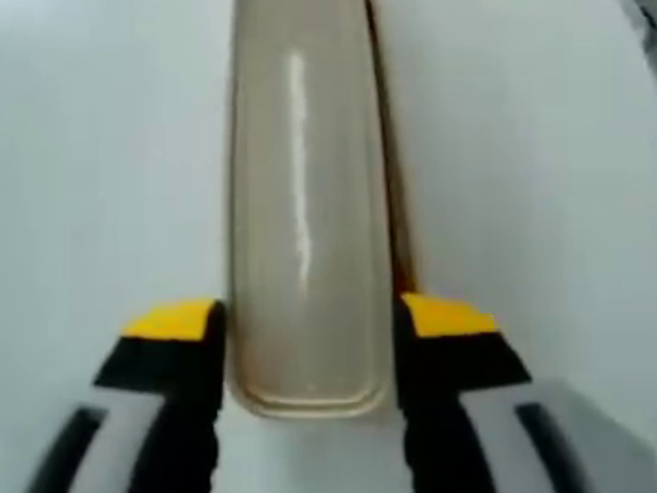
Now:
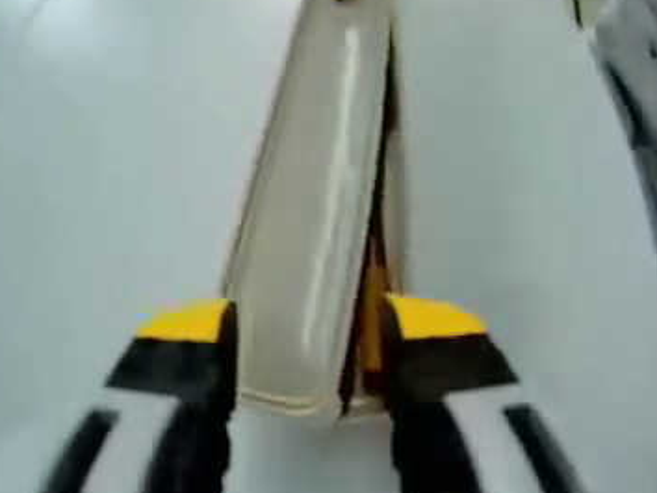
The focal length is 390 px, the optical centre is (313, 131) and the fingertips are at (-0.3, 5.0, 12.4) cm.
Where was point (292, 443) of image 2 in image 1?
[299, 438]
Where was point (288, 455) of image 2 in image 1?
[296, 449]
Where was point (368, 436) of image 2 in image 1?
[378, 428]
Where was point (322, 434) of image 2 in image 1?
[329, 428]
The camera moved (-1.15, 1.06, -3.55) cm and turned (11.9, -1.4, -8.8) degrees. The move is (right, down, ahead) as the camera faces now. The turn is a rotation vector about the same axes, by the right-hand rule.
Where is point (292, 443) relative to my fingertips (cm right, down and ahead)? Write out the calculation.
In image 1: (299, 438)
Lens distortion: noticeable, but triangulation still works here
With the camera's turn undone = (299, 438) rotated by (-11.9, 1.4, 8.8) degrees = (242, 589)
Parallax in y = 589 - 443 = 146 px
Pixels from centre = 589 - 131 = 458 px
Depth = (focal length * move down - pixels from centre * move ahead) / parallax = (390 * 1.06 - 458 * (-3.55)) / 146 = (413.4 - (-1625.9)) / 146 = 2039.3 / 146 = 14.0 cm
Right of the camera ≈ -1.0 cm
Down from the camera ≈ 14.8 cm
Offset = (right, down, depth) - fingertips = (-1.0, 14.8, 14.0) - (-0.3, 5.0, 12.4) = (-0.7, 9.8, 1.6) cm
Would the fingertips close on that exact spot? no
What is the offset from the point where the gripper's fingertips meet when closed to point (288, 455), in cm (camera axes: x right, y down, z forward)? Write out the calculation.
In image 1: (296, 449)
Lens distortion: noticeable, but triangulation still works here
With the camera's turn undone = (296, 449) rotated by (-11.9, 1.4, 8.8) degrees = (236, 605)
Parallax in y = 605 - 455 = 150 px
Pixels from centre = 605 - 131 = 474 px
Depth = (focal length * move down - pixels from centre * move ahead) / parallax = (390 * 1.06 - 474 * (-3.55)) / 150 = (413.4 - (-1682.7)) / 150 = 2096.1 / 150 = 14.0 cm
Right of the camera ≈ -1.2 cm
Down from the camera ≈ 15.7 cm
Offset = (right, down, depth) - fingertips = (-1.2, 15.7, 14.0) - (-0.3, 5.0, 12.4) = (-0.9, 10.7, 1.6) cm
Would the fingertips close on that exact spot? no
